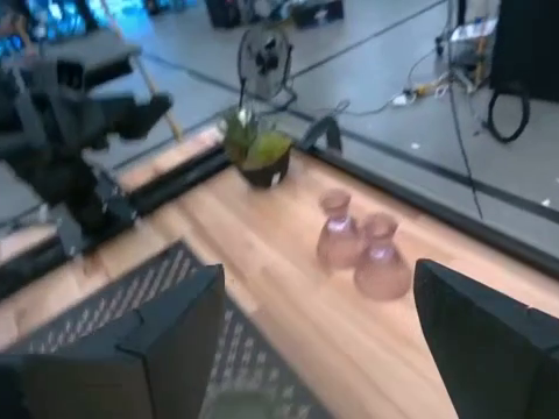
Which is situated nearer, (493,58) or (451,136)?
(451,136)

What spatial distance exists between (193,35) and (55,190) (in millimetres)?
5181

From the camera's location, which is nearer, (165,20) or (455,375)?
(455,375)

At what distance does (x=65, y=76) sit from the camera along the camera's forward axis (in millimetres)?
441

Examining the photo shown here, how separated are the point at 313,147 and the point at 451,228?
0.291 m

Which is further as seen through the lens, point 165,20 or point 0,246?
point 165,20

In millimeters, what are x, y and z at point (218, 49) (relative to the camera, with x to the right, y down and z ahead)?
(-719, -1890, 4465)

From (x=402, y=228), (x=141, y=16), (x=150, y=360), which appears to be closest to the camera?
(x=150, y=360)

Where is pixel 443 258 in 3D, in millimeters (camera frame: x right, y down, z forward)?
(204, 62, 464)

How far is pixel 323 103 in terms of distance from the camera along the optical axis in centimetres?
280.2

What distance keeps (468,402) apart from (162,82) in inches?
172.12

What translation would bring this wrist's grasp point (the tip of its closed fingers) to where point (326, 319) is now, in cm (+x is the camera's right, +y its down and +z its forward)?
(4.2, 10.9, 32.9)

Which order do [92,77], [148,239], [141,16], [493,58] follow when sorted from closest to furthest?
[148,239], [92,77], [493,58], [141,16]

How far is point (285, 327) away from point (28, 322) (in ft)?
1.244

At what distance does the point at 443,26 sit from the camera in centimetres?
347.2

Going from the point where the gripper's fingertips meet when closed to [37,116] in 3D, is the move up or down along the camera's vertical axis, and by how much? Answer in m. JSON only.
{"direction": "up", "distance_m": 0.109}

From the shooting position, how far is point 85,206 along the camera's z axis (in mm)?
608

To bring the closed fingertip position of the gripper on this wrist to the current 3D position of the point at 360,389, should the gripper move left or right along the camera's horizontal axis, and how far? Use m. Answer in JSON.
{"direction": "right", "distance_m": 0.068}

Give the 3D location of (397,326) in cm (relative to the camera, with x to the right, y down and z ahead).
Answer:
(13.1, 12.9, 41.1)

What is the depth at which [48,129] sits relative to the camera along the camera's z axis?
1.238 feet

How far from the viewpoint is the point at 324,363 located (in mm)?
398

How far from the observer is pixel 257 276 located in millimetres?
510

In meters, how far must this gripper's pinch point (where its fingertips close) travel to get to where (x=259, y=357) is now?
0.184

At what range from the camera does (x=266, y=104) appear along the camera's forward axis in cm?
302.6

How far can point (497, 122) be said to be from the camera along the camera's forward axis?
2.111 metres

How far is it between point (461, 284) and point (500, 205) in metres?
1.827

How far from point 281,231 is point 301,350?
0.199 meters
